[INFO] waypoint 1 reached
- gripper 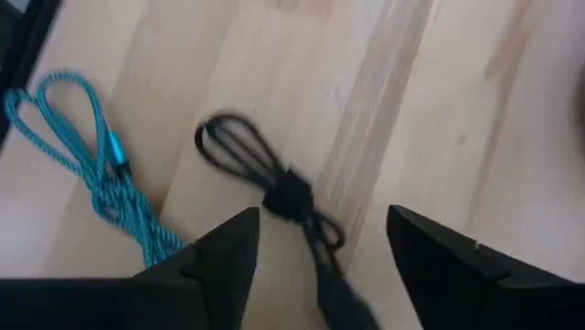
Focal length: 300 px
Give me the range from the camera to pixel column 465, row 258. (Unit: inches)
Close to 2.6 inches.
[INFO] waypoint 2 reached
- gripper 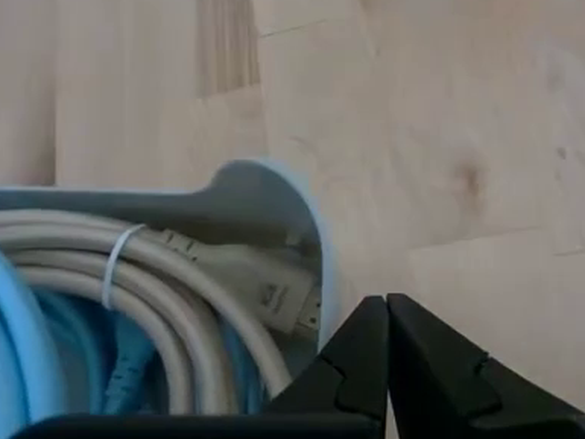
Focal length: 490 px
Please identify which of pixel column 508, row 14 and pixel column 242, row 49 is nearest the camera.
Pixel column 508, row 14 is closer.
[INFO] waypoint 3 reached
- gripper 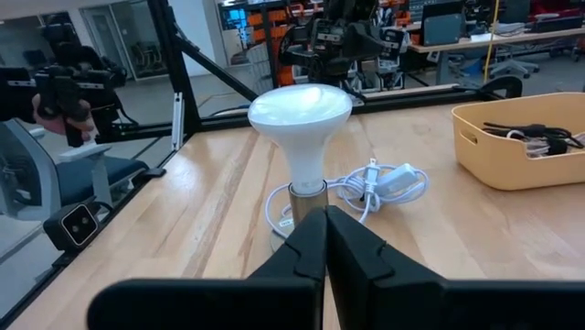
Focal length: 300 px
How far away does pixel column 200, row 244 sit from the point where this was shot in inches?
Somewhere near 11.0 inches.
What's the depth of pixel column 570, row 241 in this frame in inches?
About 9.6 inches from the camera.
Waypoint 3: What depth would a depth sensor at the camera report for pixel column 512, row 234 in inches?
About 10.0 inches.
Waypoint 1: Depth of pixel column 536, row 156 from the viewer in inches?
5.3 inches from the camera.
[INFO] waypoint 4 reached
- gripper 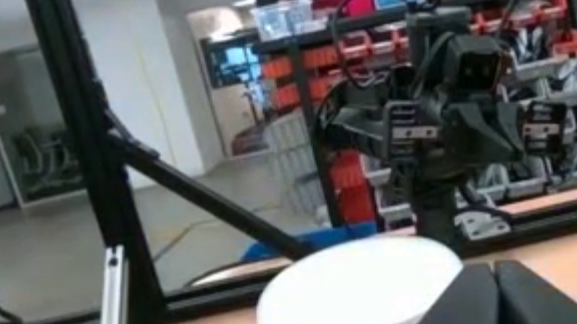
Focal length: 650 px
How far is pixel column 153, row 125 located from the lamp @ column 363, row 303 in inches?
Estimated: 211.9 inches.
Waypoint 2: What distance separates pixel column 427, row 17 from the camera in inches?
7.2 inches or so.
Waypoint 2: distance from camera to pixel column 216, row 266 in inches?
I'd say 5.4 inches.
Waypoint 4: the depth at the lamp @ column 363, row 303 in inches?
It's 10.4 inches away.
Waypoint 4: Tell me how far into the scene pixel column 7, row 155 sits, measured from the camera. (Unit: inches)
Roughly 223.6 inches from the viewpoint.
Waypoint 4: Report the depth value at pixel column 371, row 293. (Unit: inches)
About 10.7 inches from the camera.
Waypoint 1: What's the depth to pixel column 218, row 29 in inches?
Maybe 5.9 inches.
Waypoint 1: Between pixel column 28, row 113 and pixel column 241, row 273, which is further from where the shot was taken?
Probably pixel column 28, row 113.
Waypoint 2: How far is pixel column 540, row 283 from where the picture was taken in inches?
Around 6.0 inches.
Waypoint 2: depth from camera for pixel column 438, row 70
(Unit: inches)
7.0 inches, roughly.
